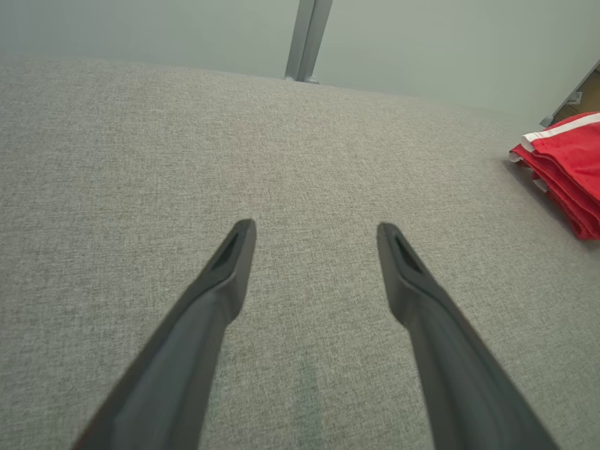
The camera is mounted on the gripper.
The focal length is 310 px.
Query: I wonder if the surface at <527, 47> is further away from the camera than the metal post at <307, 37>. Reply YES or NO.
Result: YES
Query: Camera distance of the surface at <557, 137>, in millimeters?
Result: 321 millimeters
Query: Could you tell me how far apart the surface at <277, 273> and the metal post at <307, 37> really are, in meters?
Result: 0.58 meters
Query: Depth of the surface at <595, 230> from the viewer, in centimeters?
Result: 27 centimeters
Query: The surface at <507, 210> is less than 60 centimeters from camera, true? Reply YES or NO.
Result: YES
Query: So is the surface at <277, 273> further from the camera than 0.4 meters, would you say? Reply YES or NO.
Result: NO
